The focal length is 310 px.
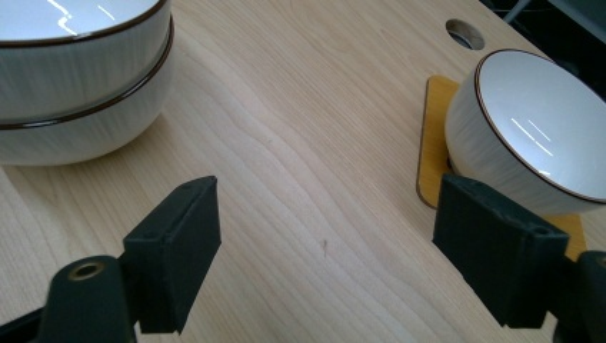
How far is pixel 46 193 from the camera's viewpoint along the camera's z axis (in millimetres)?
158

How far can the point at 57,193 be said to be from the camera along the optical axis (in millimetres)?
159

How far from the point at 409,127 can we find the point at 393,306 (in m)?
0.14

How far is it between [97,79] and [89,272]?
7.9cm

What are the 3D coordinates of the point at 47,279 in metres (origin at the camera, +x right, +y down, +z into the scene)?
(-0.117, 0.050, 0.141)

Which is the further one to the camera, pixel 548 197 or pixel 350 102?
pixel 350 102

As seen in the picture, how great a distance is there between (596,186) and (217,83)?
254 millimetres

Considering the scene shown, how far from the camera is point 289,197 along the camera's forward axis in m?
0.19

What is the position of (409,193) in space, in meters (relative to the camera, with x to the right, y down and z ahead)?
(0.075, 0.016, 0.218)

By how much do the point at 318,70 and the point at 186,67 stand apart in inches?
3.96

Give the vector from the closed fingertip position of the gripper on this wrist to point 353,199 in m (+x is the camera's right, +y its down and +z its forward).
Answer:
(0.025, 0.012, 0.092)

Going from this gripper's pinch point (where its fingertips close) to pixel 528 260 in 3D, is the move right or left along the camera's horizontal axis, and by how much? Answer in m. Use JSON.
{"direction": "right", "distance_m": 0.039}

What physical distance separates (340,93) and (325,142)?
5.1 centimetres

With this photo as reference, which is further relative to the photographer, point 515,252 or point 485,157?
point 485,157

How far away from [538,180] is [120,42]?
7.93 inches

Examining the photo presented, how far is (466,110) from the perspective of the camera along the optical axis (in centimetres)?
18.6

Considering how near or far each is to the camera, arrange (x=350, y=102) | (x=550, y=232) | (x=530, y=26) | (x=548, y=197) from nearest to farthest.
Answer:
1. (x=550, y=232)
2. (x=548, y=197)
3. (x=350, y=102)
4. (x=530, y=26)

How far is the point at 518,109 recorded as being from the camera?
22.0cm

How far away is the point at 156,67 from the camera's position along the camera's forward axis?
13.8cm

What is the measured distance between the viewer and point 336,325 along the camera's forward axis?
0.540 feet

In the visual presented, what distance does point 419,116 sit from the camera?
0.26m

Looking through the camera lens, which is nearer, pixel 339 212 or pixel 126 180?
pixel 126 180

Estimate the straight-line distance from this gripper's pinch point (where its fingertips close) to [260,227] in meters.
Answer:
0.08

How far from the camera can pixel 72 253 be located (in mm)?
148

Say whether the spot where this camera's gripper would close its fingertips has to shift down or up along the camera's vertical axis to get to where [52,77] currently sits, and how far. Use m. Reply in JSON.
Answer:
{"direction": "up", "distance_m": 0.037}

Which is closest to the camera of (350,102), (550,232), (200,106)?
(550,232)

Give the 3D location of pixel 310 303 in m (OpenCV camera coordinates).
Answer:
(0.004, 0.071, 0.166)
